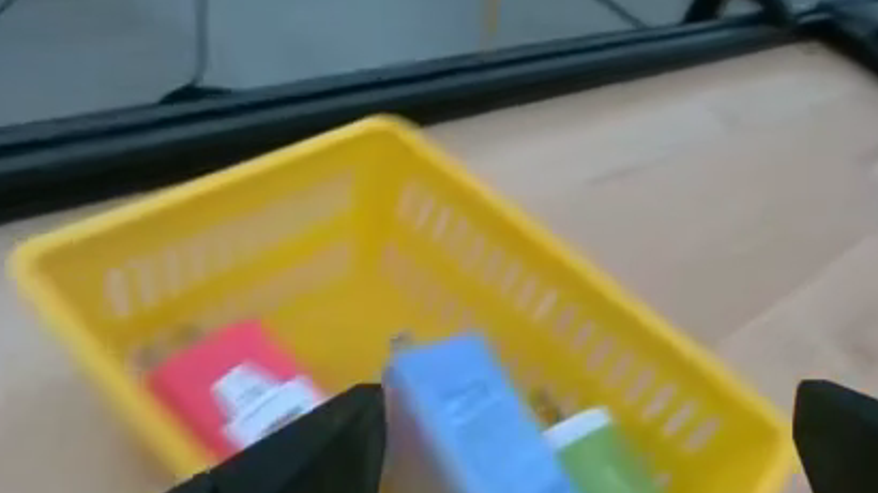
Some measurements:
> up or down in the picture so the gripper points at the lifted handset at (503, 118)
I don't see any lifted handset in this image.
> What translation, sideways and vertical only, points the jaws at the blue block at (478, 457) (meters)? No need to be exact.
Move 0.02 m left and 0.04 m down to align with the blue block at (478, 457).
